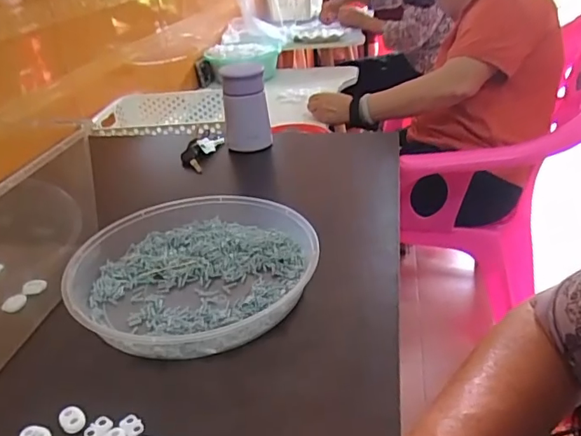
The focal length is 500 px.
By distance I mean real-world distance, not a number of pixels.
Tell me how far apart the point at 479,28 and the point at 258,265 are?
0.890 meters

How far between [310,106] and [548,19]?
563 millimetres

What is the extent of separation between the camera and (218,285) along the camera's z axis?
0.490m

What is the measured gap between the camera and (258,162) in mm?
798

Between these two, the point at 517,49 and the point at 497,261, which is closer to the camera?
the point at 517,49

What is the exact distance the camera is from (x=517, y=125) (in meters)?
1.201

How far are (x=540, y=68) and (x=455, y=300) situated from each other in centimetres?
83.2

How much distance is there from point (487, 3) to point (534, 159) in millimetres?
380

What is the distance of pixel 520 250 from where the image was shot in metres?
1.315

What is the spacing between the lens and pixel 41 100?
0.949m

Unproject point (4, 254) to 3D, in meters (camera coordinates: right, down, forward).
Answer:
(-0.327, 0.042, 0.576)

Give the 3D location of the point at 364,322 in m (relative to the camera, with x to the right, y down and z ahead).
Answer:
(0.066, 0.093, 0.446)

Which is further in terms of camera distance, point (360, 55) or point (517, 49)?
point (360, 55)

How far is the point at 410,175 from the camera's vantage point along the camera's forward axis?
1.038 meters

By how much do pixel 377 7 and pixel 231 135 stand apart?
1.753 m

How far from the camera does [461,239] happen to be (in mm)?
1236

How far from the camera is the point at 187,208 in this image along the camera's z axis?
1.905ft

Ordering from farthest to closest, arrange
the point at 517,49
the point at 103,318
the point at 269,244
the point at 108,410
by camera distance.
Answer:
the point at 517,49 → the point at 269,244 → the point at 103,318 → the point at 108,410

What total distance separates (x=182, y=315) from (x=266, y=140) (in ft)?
1.374

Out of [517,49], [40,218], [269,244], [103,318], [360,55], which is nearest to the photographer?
[103,318]

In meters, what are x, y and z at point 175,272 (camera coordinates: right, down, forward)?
(-0.116, 0.056, 0.510)

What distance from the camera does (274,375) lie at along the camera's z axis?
0.394 m

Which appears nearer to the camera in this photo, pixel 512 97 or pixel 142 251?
pixel 142 251
